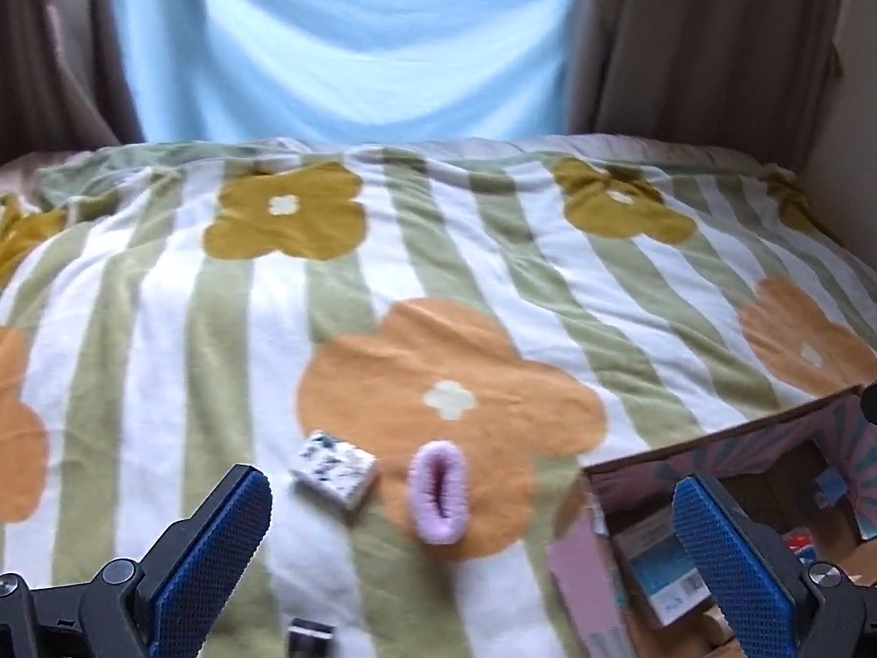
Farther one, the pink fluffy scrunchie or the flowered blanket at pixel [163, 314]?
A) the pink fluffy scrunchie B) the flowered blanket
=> B)
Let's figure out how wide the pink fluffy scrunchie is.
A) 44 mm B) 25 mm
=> A)
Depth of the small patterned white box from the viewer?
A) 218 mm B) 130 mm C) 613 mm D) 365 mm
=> D)
